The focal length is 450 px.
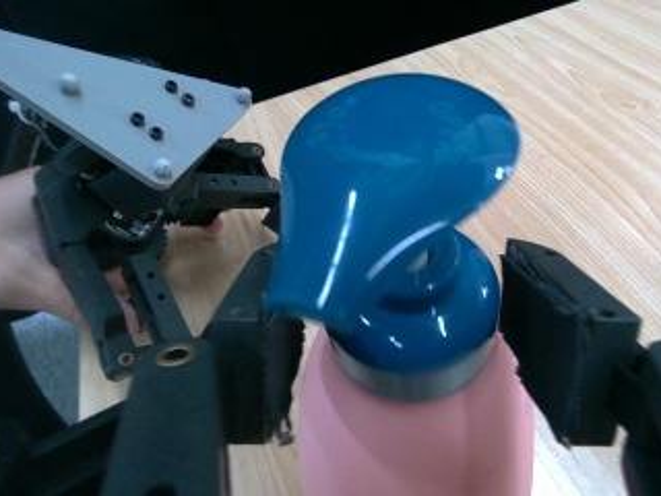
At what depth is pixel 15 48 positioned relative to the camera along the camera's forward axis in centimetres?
14.0

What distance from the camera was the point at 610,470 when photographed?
170mm

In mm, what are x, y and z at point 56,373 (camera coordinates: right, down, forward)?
(-619, 284, 1057)

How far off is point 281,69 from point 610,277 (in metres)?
1.15

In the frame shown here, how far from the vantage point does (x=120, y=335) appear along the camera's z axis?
180mm

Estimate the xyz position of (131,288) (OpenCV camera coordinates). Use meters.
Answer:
(-0.085, 0.017, 0.197)

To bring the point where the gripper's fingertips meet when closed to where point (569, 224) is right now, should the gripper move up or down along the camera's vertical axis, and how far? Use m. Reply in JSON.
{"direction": "up", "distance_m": 0.022}

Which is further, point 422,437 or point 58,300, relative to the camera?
point 58,300

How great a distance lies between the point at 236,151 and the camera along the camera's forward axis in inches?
9.50

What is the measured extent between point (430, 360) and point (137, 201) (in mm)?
151

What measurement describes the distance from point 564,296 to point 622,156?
26.7 cm

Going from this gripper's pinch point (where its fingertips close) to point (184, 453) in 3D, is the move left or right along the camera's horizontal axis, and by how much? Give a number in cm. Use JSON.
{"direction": "left", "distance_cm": 3.4}

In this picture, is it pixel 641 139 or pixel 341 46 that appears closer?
pixel 641 139

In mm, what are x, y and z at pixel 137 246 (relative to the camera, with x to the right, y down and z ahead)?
(-82, 0, 197)

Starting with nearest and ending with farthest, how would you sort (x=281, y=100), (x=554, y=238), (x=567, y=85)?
(x=554, y=238) → (x=567, y=85) → (x=281, y=100)

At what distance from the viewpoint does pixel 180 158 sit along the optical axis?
16.0 cm

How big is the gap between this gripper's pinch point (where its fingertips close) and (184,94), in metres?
0.11

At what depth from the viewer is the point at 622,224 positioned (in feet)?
0.81

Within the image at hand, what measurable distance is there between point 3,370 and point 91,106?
272 millimetres

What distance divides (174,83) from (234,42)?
1067mm

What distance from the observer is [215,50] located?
112.0 centimetres

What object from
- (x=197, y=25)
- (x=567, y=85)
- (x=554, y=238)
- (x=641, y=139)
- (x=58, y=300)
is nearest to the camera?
(x=58, y=300)

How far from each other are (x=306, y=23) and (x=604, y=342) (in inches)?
48.61

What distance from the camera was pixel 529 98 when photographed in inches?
13.41

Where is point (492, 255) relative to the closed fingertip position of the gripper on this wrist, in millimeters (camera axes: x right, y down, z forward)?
(75, -4, 137)

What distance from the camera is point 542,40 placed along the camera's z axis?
1.297 ft

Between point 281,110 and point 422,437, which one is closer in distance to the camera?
point 422,437
